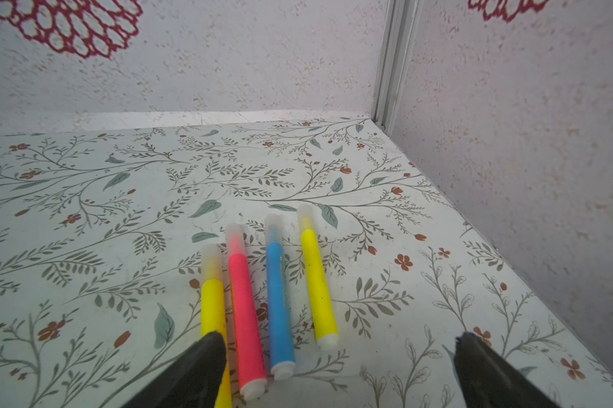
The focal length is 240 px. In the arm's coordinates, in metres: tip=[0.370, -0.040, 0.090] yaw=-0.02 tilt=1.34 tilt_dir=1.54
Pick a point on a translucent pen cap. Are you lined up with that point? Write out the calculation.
Translucent pen cap: pixel (235, 238)
Spot straight below the gripper: (331, 406)
Gap right in the image ≈ -0.091 m
Gap up in the image ≈ 0.112 m
Image right, in the arm's axes = (cos(yaw), sin(yaw)) = (cos(-0.02), sin(-0.02)) = (1.000, -0.020)
Image up, in the arm's axes = (-sin(yaw), cos(yaw)) = (0.020, 1.000)
Move = gap right × image right + gap up × image up = -0.091 × (1.000, -0.020) + 0.112 × (0.020, 1.000) = (-0.089, 0.114) m
Target = tip + move = (0.370, -0.040) + (-0.089, 0.114) = (0.281, 0.074) m
Length of the move = √((-0.089)² + 0.114²) = 0.145 m
Lined up (within 0.02 m)? 0.145 ≥ 0.02, so no
